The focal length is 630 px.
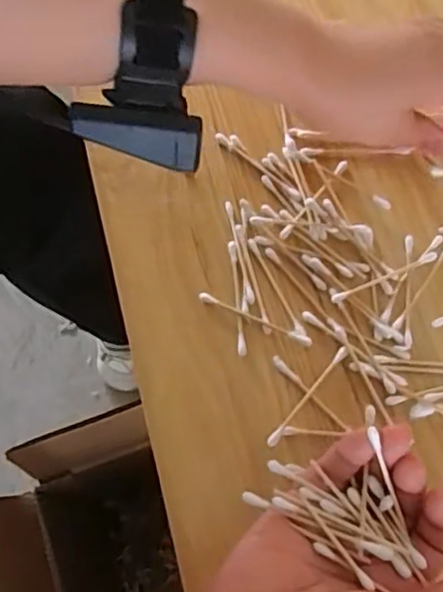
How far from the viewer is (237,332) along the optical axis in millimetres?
371

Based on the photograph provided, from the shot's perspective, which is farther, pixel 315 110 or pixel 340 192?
pixel 340 192

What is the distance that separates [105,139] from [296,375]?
0.168 meters

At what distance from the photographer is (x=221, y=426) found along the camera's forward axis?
0.352 m

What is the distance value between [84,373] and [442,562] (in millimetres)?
651

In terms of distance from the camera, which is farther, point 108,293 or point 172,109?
point 108,293

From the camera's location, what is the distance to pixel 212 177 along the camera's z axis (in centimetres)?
41.0

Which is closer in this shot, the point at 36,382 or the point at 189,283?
the point at 189,283

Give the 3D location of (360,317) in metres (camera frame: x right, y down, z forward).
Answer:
(0.083, 0.013, 0.368)

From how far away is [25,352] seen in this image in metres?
0.893

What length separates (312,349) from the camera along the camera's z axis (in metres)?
0.364

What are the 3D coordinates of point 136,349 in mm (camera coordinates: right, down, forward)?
(-49, 31, 369)

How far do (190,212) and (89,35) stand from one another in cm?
12.6

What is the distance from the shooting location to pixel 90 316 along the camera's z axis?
0.657 metres

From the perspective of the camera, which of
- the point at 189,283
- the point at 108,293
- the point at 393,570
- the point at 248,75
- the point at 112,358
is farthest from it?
the point at 112,358

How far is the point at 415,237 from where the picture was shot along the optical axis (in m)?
0.388

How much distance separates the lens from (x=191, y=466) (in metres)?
0.346

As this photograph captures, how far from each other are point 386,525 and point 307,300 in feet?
0.447

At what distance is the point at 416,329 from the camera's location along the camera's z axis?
1.195 ft

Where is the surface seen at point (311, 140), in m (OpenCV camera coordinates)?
(0.059, -0.102, 0.411)

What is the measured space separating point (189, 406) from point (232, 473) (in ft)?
0.145

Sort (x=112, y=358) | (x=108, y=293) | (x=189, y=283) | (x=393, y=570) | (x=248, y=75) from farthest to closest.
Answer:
(x=112, y=358)
(x=108, y=293)
(x=189, y=283)
(x=248, y=75)
(x=393, y=570)

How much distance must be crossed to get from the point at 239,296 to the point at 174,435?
8.9 centimetres
